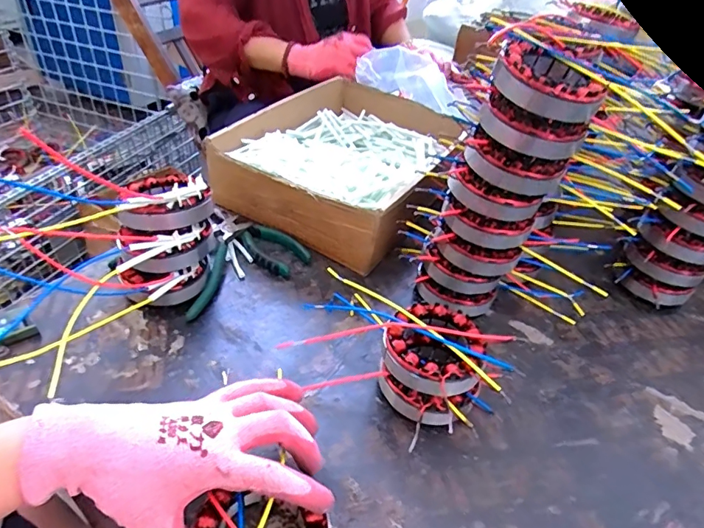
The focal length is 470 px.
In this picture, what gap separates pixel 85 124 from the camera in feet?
4.69

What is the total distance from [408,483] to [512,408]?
0.408 ft

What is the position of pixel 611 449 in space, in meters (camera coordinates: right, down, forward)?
(0.224, 0.160, 0.409)

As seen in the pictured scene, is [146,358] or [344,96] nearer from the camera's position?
[146,358]

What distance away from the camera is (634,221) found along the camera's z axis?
53.5 centimetres

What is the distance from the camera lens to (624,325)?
53.1 cm

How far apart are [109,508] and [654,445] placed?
0.43 m

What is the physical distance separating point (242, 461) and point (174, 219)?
9.04 inches

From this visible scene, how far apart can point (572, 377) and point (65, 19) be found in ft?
4.84

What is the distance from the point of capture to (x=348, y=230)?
515 millimetres

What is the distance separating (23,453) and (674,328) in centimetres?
61.4

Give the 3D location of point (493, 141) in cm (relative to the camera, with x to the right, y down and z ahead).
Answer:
(11.8, -10.3, 39.6)

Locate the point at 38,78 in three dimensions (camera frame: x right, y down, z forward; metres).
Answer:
(-0.986, -0.584, 1.485)

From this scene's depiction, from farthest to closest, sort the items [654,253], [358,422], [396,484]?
1. [654,253]
2. [358,422]
3. [396,484]

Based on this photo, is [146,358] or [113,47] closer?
[146,358]

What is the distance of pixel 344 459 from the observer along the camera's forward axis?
37.3 cm

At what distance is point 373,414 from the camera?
16.18 inches

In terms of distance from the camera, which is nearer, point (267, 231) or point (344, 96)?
point (267, 231)

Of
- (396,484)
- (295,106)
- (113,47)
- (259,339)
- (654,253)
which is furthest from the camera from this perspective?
(113,47)

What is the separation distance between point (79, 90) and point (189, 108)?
61.8cm

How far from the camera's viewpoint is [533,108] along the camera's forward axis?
1.201 feet

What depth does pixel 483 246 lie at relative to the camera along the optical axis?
0.45 m

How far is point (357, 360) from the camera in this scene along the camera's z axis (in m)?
0.45
